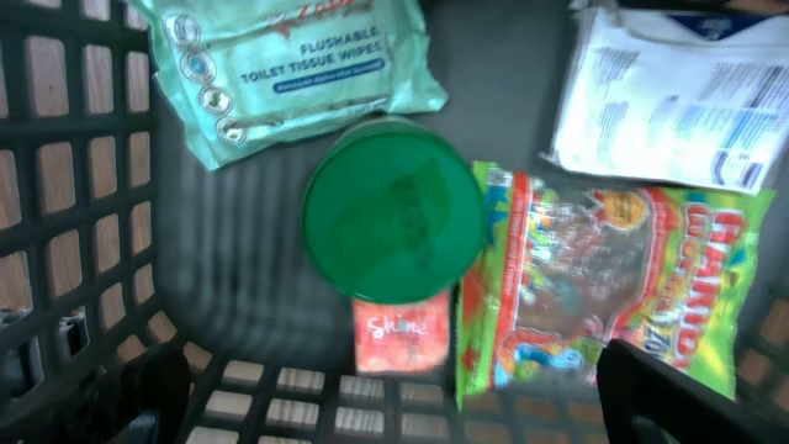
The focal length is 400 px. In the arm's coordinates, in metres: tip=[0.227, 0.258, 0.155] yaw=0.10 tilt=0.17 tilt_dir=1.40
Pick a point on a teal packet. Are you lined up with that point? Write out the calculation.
Teal packet: at (280, 68)
Spot straight below the gripper: (387, 275)
Gap right in the image ≈ -0.047 m
Gap up in the image ≈ 0.074 m
Image right, in the arm's axes = (cos(yaw), sin(yaw)) = (cos(0.10), sin(0.10)) = (0.995, 0.100)
Image up, in the arm's axes = (-sin(yaw), cos(yaw)) = (-0.100, 0.995)
Move = gap right · image right + gap up · image up = -0.047 · (0.995, 0.100) + 0.074 · (-0.100, 0.995) = (-0.054, 0.069) m
Target = tip + move = (0.227, 0.258) + (-0.054, 0.069) = (0.173, 0.327) m
Distance to move = √((-0.054)² + 0.069²) = 0.088 m
Lined up (within 0.02 m)? 0.088 ≥ 0.02, so no
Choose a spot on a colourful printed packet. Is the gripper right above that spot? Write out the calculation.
Colourful printed packet: at (609, 264)
Spot straight below the gripper: (387, 275)
Gap right in the image ≈ 0.121 m
Gap up in the image ≈ -0.023 m (as if seen from straight overhead; perspective puts the point's pixel above the landing spot)
Image right, in the arm's axes = (cos(yaw), sin(yaw)) = (cos(0.10), sin(0.10)) = (0.995, 0.100)
Image up, in the arm's axes = (-sin(yaw), cos(yaw)) = (-0.100, 0.995)
Move = gap right · image right + gap up · image up = 0.121 · (0.995, 0.100) + (-0.023) · (-0.100, 0.995) = (0.123, -0.011) m
Target = tip + move = (0.227, 0.258) + (0.123, -0.011) = (0.350, 0.247) m
Distance to move = √(0.123² + (-0.011)²) = 0.123 m
Lined up (within 0.02 m)? 0.123 ≥ 0.02, so no
